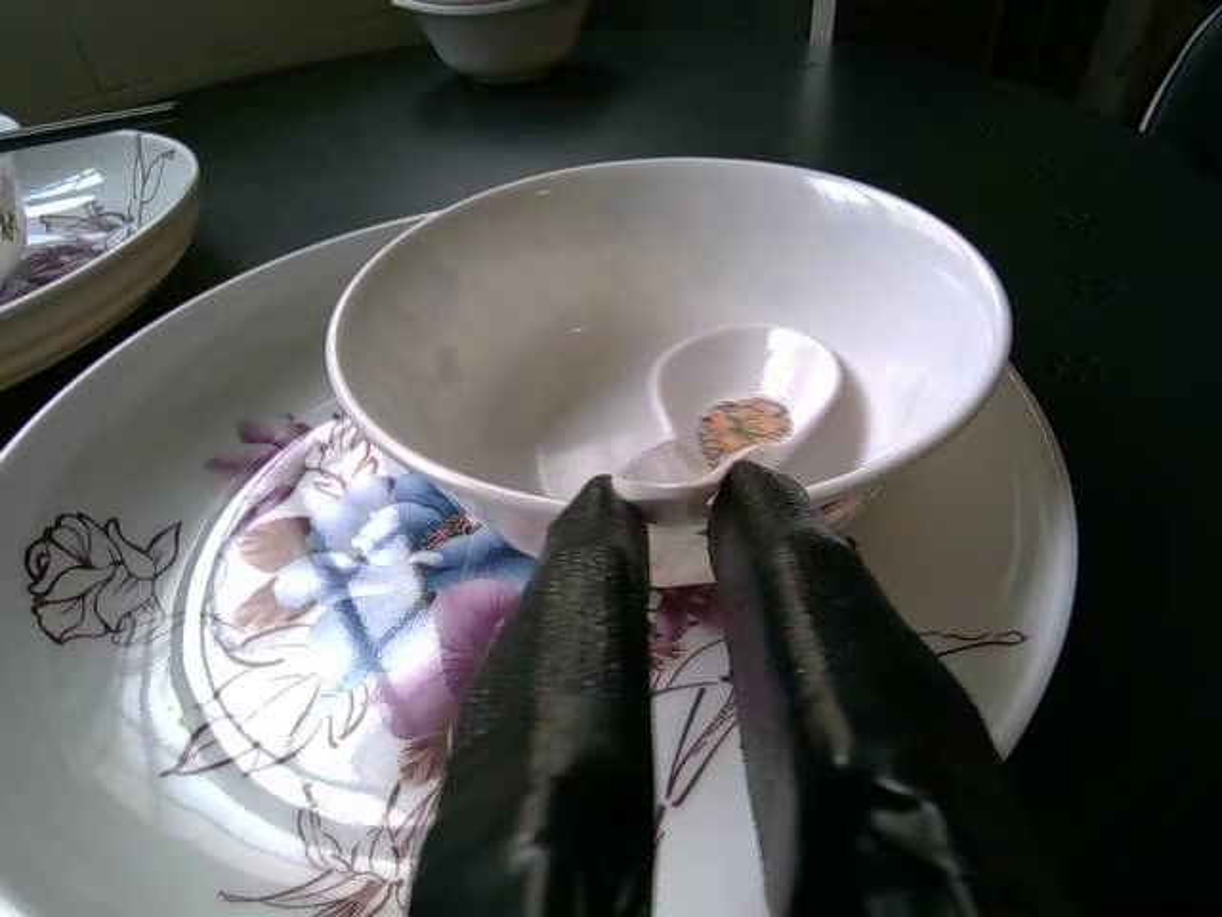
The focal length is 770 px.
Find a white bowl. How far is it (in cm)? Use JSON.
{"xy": [493, 344], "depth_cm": 19.5}
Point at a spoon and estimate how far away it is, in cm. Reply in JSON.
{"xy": [739, 392], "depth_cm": 18.4}
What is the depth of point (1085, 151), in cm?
32.8
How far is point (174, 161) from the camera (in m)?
0.302
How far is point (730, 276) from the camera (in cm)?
19.9
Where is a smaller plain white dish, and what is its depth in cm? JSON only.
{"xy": [111, 199], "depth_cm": 32.6}
